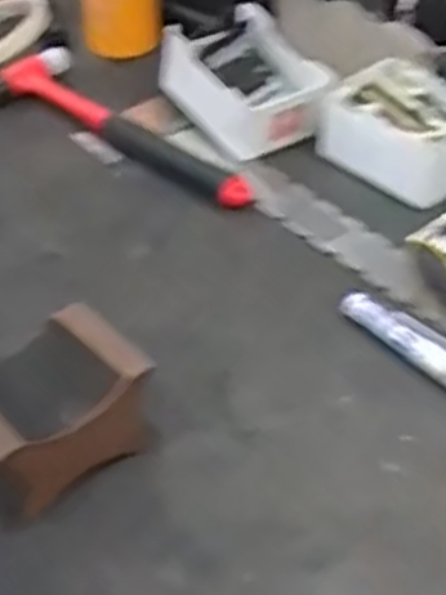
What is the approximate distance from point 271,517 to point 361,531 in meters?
0.044

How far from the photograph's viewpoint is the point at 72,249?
630mm

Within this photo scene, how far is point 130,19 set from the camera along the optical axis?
0.776m

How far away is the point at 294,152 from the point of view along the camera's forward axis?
0.706 meters

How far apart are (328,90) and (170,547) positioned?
1.194ft

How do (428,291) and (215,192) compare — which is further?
(215,192)

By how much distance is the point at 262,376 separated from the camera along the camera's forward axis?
0.534m

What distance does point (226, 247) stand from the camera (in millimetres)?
620

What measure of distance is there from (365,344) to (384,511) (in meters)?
0.116

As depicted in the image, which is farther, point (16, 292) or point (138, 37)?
point (138, 37)

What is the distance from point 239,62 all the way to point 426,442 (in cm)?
33.8

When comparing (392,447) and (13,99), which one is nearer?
(392,447)

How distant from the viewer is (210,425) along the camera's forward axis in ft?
1.670

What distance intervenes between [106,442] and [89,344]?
50 mm

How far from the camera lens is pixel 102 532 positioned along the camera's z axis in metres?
0.459

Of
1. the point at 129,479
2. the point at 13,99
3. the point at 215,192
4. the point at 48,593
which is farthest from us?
the point at 13,99

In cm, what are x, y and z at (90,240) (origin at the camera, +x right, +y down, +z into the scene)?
(-8.9, -3.8, 63.2)

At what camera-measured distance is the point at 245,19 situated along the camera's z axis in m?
0.717

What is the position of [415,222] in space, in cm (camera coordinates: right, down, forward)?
(12.5, -4.9, 63.8)

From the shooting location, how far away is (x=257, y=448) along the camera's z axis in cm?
50.1

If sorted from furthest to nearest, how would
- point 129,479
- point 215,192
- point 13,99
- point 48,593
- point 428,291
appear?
point 13,99 > point 215,192 > point 428,291 > point 129,479 > point 48,593

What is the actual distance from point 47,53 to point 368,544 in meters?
0.503

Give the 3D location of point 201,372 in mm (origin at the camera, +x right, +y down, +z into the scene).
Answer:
(-12, 43, 534)
